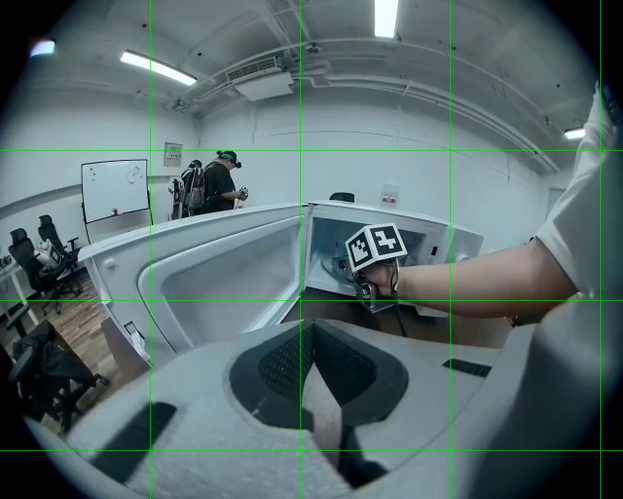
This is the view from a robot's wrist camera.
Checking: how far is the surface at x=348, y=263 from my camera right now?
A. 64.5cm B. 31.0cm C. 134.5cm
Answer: B
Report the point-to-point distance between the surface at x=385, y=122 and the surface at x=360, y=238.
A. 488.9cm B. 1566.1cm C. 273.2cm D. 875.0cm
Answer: C
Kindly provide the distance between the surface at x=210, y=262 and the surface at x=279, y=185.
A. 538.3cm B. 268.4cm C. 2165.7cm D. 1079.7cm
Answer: B
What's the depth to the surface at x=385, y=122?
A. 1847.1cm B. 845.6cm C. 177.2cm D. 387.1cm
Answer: C
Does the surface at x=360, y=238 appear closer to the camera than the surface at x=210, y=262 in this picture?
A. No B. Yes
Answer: A
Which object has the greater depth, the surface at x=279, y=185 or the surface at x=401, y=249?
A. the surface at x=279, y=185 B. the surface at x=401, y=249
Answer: A
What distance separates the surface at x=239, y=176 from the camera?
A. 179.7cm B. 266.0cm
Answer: B
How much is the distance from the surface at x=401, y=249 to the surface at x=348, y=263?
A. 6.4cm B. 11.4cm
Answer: B
